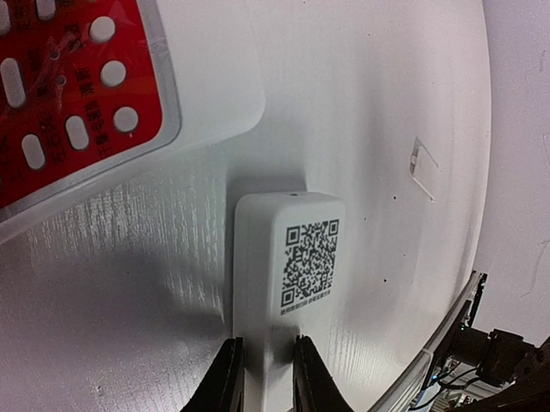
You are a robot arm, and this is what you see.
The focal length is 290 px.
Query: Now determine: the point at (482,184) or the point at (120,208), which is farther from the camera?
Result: point at (482,184)
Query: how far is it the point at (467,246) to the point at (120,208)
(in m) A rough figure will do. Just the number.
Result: 0.47
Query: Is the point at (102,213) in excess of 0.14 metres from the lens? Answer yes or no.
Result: No
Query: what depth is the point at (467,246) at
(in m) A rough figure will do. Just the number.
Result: 0.37
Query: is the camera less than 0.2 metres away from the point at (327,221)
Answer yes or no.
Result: Yes
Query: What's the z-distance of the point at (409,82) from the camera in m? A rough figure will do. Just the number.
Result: 0.16
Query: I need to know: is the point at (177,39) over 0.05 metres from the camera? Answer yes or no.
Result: Yes
